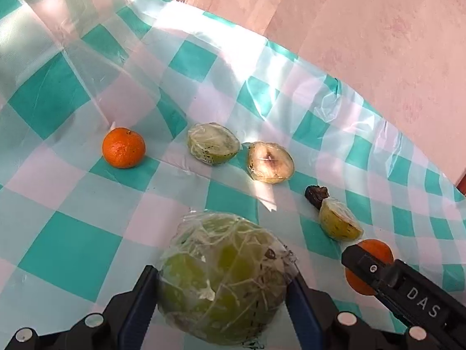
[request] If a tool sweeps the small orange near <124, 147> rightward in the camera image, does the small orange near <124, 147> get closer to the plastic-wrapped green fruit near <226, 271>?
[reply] Yes
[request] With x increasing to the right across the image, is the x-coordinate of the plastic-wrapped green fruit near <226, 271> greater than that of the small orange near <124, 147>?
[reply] Yes
